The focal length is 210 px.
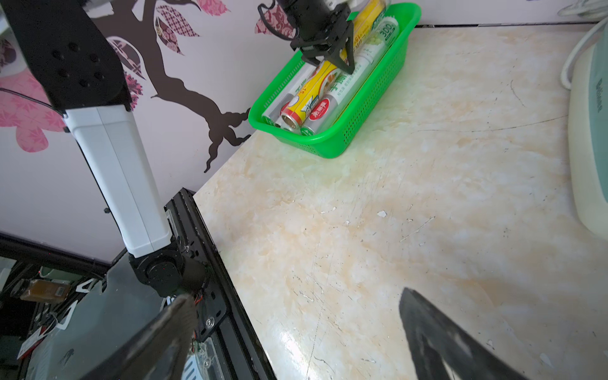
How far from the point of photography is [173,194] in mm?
647

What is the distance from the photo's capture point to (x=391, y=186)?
0.352 metres

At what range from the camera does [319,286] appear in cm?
32.3

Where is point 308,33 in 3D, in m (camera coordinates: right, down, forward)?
(0.019, -0.226, 0.347)

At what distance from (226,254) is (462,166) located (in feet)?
1.448

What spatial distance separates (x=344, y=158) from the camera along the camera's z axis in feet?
1.401

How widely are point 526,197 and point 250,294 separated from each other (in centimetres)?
41.3

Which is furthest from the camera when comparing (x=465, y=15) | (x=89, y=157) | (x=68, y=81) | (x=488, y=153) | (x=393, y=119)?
(x=465, y=15)

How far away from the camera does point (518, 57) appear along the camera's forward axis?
0.369 meters

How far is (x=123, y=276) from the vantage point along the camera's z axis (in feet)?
1.790

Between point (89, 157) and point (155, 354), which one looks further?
point (89, 157)

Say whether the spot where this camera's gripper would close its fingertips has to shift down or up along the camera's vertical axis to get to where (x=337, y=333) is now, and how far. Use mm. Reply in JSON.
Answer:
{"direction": "down", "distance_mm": 135}

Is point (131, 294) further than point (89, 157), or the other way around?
point (131, 294)

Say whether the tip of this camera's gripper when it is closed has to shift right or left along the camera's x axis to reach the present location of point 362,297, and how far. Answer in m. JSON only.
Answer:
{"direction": "right", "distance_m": 0.089}

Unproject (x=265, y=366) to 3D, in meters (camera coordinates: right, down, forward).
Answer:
(-0.044, 0.242, 0.300)

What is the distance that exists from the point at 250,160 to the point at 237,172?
46 mm

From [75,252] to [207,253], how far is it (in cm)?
40.8

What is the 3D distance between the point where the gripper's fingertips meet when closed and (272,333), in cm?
27.6

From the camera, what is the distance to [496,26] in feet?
1.404

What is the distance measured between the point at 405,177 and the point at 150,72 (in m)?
0.590

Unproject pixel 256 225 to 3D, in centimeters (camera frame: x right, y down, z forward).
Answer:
(-8.2, 8.3, 44.0)

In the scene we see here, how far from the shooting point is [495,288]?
0.774 ft

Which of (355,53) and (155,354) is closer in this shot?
(155,354)

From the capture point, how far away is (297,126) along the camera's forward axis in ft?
1.284

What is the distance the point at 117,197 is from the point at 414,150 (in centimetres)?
44.2

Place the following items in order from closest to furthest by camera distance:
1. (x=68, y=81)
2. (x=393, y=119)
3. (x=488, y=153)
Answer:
(x=68, y=81) → (x=488, y=153) → (x=393, y=119)

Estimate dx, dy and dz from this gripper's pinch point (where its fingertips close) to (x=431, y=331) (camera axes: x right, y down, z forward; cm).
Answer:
(4.7, -0.2, -2.1)
